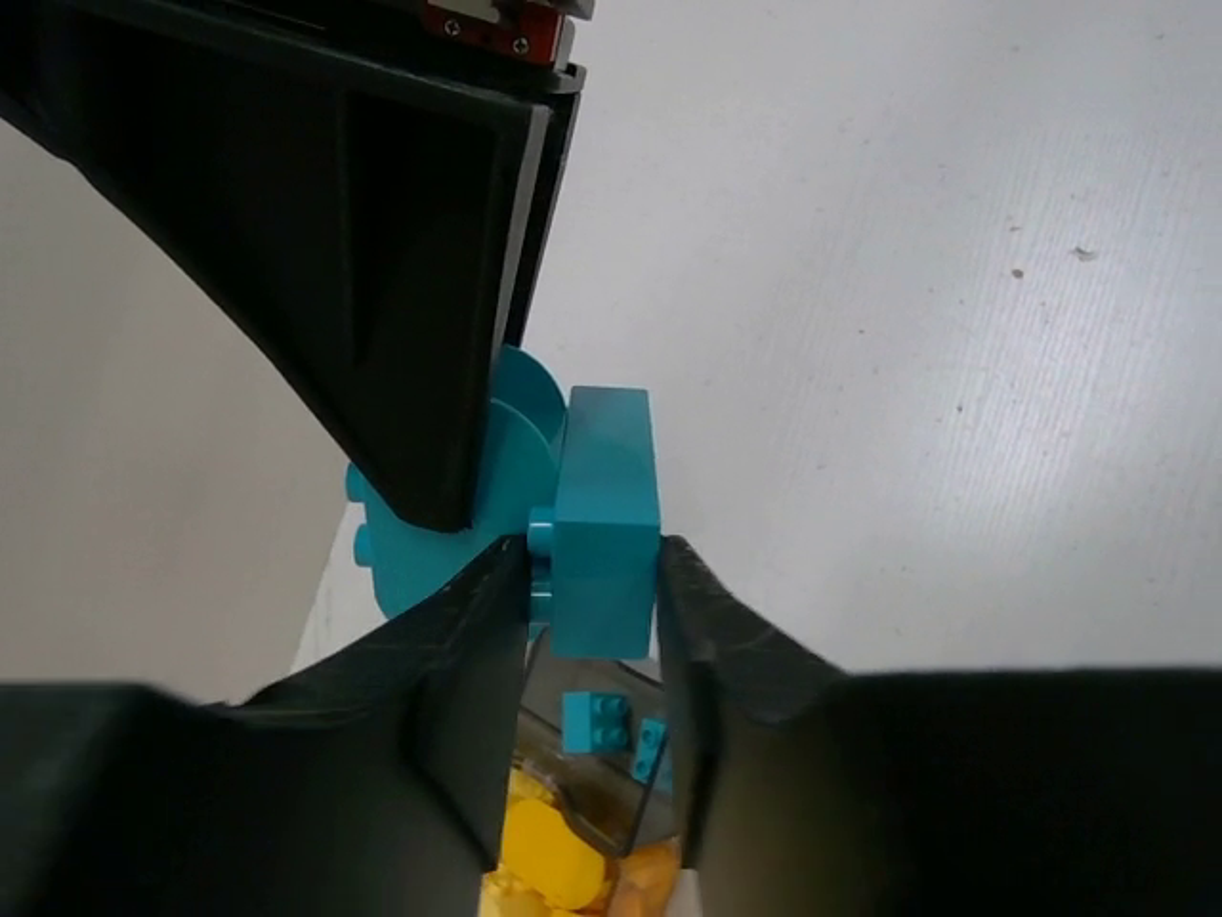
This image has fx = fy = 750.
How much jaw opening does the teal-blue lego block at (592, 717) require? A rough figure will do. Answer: about 4 centimetres
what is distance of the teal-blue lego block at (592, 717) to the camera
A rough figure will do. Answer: about 40 centimetres
